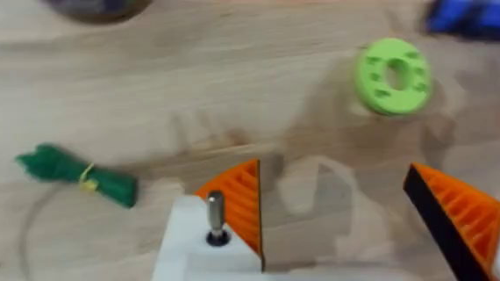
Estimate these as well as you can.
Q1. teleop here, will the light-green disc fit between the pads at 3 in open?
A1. no

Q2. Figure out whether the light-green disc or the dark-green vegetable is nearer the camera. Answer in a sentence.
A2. From the camera's viewpoint, the closer of the dark-green vegetable and the light-green disc is the dark-green vegetable.

